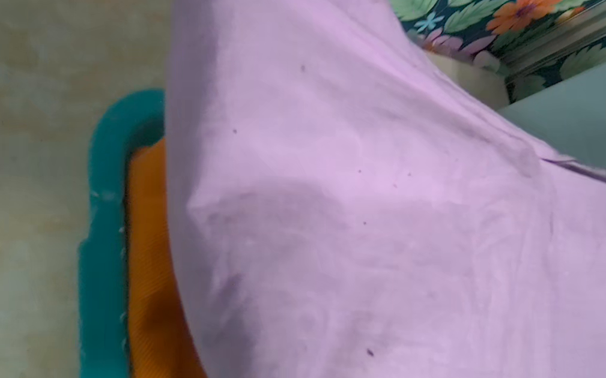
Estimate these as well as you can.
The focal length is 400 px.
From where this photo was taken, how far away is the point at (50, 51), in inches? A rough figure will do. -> about 10 inches
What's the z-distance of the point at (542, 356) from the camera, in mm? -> about 199 millimetres
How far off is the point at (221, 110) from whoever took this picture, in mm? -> about 104 millimetres
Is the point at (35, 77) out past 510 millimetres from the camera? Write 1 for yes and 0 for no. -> 0
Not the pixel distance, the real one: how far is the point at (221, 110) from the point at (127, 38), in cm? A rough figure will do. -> about 23 centimetres
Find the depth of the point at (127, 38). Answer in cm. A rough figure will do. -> about 29 centimetres
